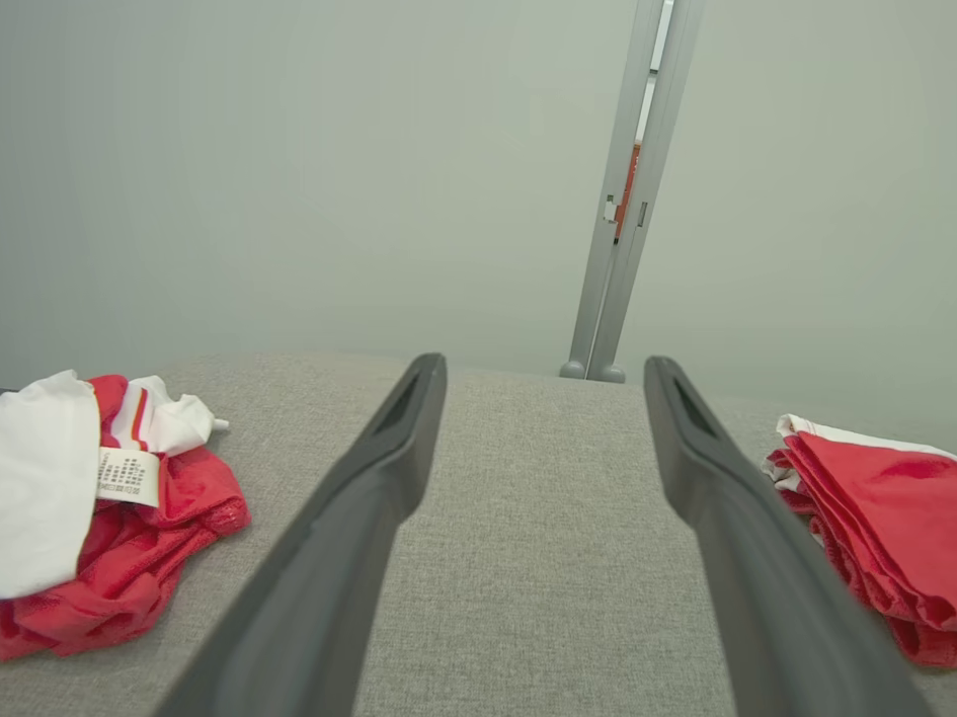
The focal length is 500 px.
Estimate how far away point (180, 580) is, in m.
0.229
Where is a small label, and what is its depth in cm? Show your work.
Position in the image: (127, 465)
Edge pixels: (127, 501), (132, 449)
Size in pixels = √((132 − 127)² + (501 − 449)²) = 52 px
Real size ≈ 2.4 cm
Depth = focal length × real size / size in pixels = 500 × 2.4 / 52 = 23.1 cm
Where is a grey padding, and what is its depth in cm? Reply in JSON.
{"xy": [545, 620], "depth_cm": 23.6}
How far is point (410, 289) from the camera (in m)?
0.738
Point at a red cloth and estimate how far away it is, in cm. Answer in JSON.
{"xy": [95, 612], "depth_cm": 17.9}
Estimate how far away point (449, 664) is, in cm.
21.2
